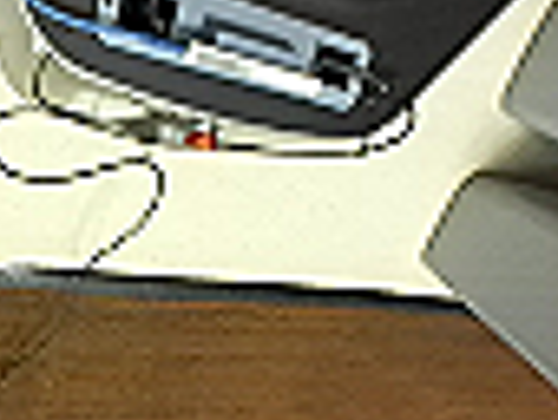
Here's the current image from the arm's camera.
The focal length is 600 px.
Query: Nearer to camera: pixel column 206, row 278, or pixel column 311, row 370?
Result: pixel column 206, row 278
Query: I'd like the distance from the camera to pixel column 101, row 29. In cm, please. Number only.
Result: 37.9
Query: From the camera, how far is pixel column 246, row 370 (cm)? Number only.
Result: 109.9
Query: how far away is pixel column 101, row 29 from pixel column 246, row 370
In cm, please. Number only.
Result: 83.3
